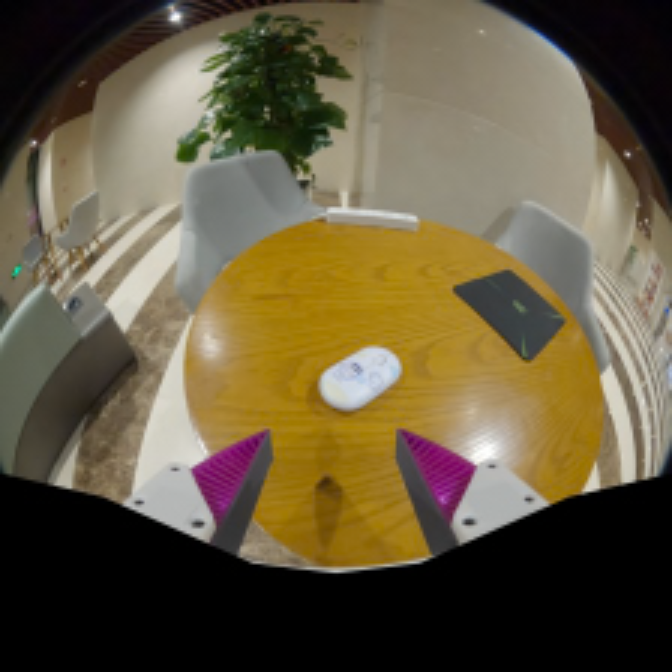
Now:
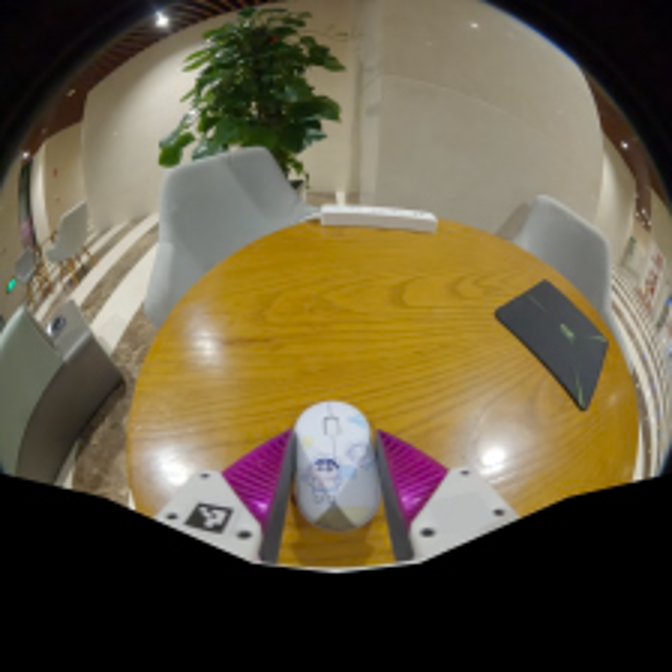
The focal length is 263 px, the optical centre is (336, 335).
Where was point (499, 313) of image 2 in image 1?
[457, 289]
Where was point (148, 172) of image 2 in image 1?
[158, 165]
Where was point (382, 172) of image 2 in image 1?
[380, 178]
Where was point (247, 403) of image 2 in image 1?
[278, 332]
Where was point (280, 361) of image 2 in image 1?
[300, 309]
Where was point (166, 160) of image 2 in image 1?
[183, 156]
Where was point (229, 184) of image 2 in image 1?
[246, 183]
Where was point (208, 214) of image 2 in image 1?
[227, 209]
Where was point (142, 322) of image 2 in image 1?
[154, 307]
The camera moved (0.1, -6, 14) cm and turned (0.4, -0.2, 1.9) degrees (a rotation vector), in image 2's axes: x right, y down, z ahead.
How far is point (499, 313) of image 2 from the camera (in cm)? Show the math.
Match in image 1: (457, 289)
Lens distortion: too large to triangulate
Depth ≈ 31.3 cm
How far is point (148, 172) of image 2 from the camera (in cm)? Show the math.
Match in image 1: (158, 165)
Lens distortion: too large to triangulate
Depth ≈ 244.4 cm
